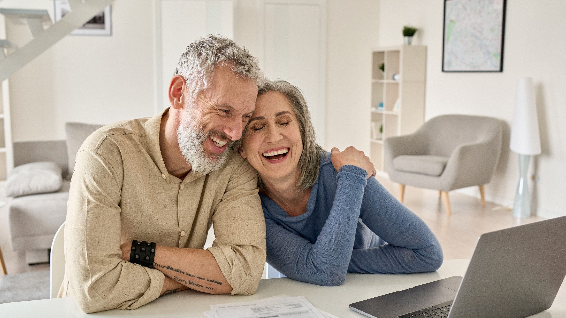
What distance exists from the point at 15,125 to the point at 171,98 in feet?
19.0

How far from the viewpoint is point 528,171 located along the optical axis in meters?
5.03

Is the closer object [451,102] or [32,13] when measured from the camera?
[32,13]

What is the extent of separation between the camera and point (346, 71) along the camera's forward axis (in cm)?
756

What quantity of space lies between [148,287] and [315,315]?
41 centimetres

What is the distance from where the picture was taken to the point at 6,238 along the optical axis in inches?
163

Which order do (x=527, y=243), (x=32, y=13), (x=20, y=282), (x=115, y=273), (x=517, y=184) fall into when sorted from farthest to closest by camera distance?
(x=517, y=184), (x=32, y=13), (x=20, y=282), (x=115, y=273), (x=527, y=243)

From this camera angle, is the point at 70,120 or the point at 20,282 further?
the point at 70,120

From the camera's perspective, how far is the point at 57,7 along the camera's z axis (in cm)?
647

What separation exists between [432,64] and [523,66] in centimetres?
149

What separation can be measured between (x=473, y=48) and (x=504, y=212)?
185cm

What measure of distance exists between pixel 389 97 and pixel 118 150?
19.7 ft

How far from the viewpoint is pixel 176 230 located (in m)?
1.47

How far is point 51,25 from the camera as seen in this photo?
4.43 metres

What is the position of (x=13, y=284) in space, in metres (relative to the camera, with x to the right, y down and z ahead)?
(-1.61, 0.75, 3.09)

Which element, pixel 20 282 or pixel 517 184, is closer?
pixel 20 282

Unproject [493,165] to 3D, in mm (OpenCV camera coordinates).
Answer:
(2074, 62, 5143)

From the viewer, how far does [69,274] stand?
123 cm

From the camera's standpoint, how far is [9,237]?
13.1ft

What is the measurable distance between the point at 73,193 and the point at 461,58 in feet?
17.5

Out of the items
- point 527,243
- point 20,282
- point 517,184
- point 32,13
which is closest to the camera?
point 527,243

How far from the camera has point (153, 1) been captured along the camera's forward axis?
666 cm

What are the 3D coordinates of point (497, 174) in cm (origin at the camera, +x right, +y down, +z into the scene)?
(223, 16, 542)
